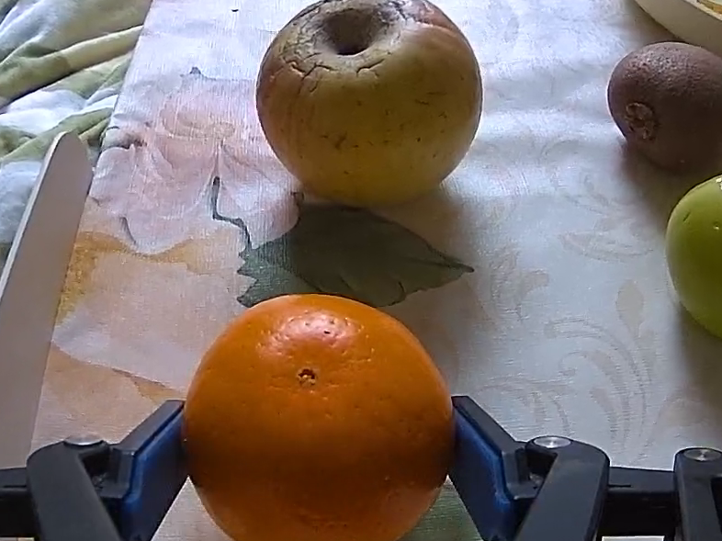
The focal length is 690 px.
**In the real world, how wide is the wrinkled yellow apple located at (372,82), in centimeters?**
about 6.7 centimeters

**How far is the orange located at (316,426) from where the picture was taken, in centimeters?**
about 11.8 centimeters

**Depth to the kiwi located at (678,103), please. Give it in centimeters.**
about 21.1 centimeters

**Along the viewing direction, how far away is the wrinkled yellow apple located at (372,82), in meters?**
about 0.185 meters

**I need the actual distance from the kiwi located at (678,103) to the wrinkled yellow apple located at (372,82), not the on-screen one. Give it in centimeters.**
about 11.3 centimeters

